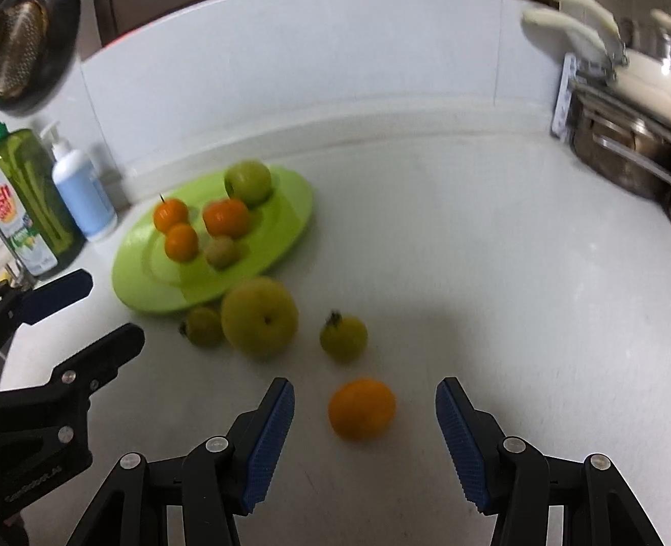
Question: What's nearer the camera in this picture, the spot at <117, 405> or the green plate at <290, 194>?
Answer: the spot at <117, 405>

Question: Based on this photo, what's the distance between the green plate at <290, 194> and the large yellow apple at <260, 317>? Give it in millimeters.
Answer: about 169 millimeters

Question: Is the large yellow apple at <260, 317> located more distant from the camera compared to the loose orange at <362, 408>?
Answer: yes

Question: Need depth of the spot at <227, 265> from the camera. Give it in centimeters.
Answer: about 25.2 centimeters

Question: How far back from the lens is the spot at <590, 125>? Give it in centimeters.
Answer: about 31.0 centimeters

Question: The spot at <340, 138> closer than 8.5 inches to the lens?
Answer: no

